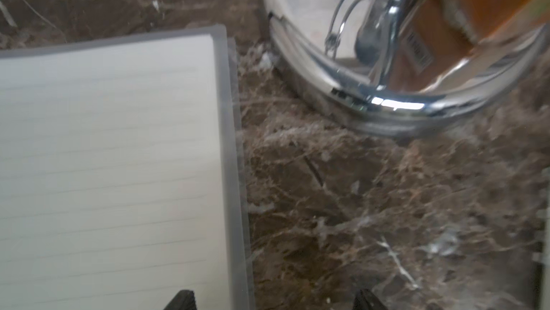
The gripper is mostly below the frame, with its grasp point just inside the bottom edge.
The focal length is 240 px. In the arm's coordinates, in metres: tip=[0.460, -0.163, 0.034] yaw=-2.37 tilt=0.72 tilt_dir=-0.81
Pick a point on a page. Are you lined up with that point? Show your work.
Page: at (78, 217)
Where the gripper would land, going straight down: (273, 294)
Offset right in the image ≈ -0.092 m
Offset up in the image ≈ 0.032 m
Image right, in the arm's axes = (cos(yaw), sin(yaw)) = (cos(-2.37), sin(-2.37)) = (-0.717, -0.697)
Image up, in the arm's axes = (-sin(yaw), cos(yaw)) = (0.697, -0.717)
Move = offset right × image right + offset up × image up = -0.092 × (-0.717, -0.697) + 0.032 × (0.697, -0.717) = (0.088, 0.041) m
New position = tip + move = (0.460, -0.163) + (0.088, 0.041) = (0.548, -0.122) m
Distance to move = √(0.088² + 0.041²) = 0.097 m
Lined up (within 0.02 m)? 0.097 ≥ 0.02, so no
